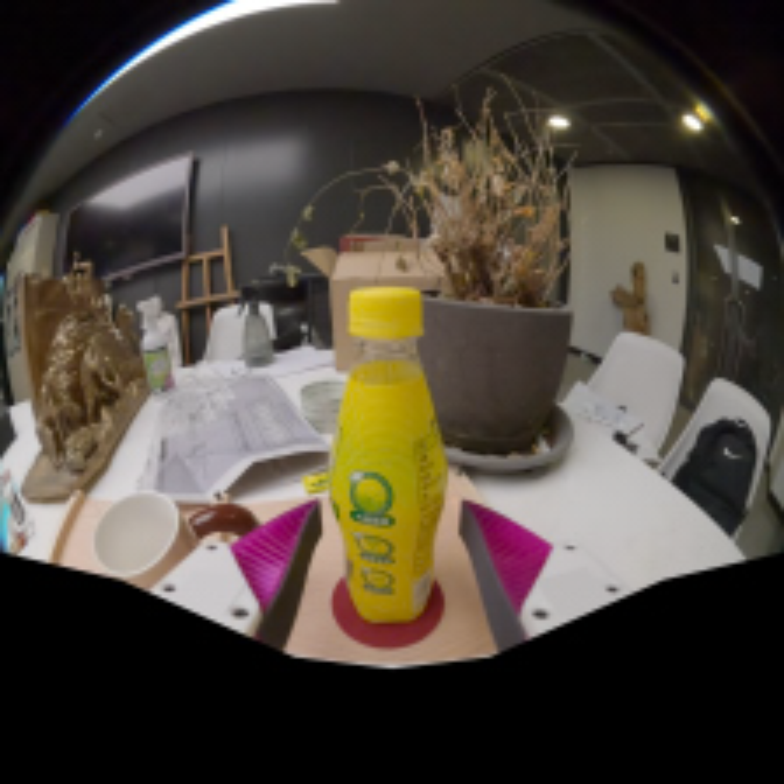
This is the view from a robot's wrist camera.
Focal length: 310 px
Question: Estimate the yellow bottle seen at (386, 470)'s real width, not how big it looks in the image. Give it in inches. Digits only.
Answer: 1.8

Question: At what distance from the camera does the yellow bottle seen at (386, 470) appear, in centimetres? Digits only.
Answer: 12.0

